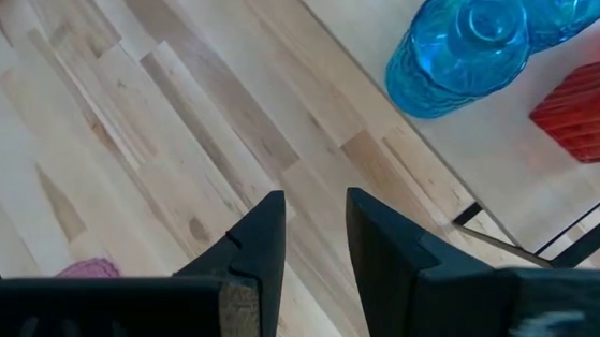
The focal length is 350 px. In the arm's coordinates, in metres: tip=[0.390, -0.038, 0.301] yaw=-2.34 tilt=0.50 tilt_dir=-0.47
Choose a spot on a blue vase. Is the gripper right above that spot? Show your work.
Blue vase: pixel (461, 57)
Going straight down, the gripper lands at: (334, 189)
Gap right in the picture ≈ 0.067 m
Gap up in the picture ≈ 0.068 m
Picture right, in the arm's axes = (cos(yaw), sin(yaw)) = (cos(-2.34), sin(-2.34)) = (-0.696, -0.718)
Picture up, in the arm's axes = (-sin(yaw), cos(yaw)) = (0.718, -0.696)
Move = gap right · picture right + gap up · picture up = 0.067 · (-0.696, -0.718) + 0.068 · (0.718, -0.696) = (0.002, -0.095) m
New position = tip + move = (0.390, -0.038) + (0.002, -0.095) = (0.392, -0.133) m
Length of the move = √(0.002² + (-0.095)²) = 0.095 m
Lined up (within 0.02 m)? 0.095 ≥ 0.02, so no
